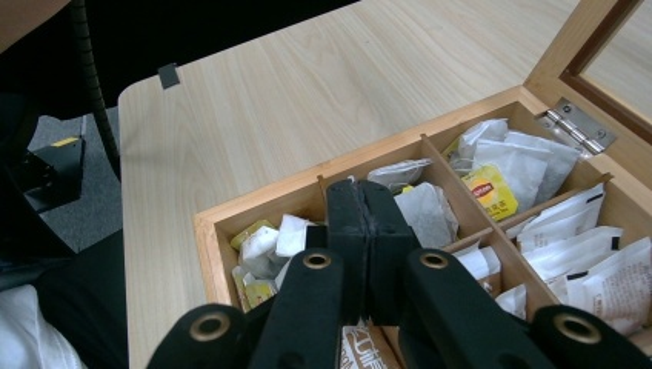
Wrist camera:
1. If the lid is the target, which direction of camera turn would worsen the aim, right or left?
Left.
2. Could the gripper sweep through the whole left half of the photo and hit the yellow tag near (x=485, y=182)?
No.
3. Which direction of camera yaw, right or left, would bring the lid closer to the middle of the image?
Right.
4. In an upside-down mirrored copy of this picture, flipped only top to bottom, which half holds the metal hinge: left or right?
Right.
5. Cropping slivers off the image's lower edge, which object is lost sooner, the lid or the metal hinge?
The metal hinge.
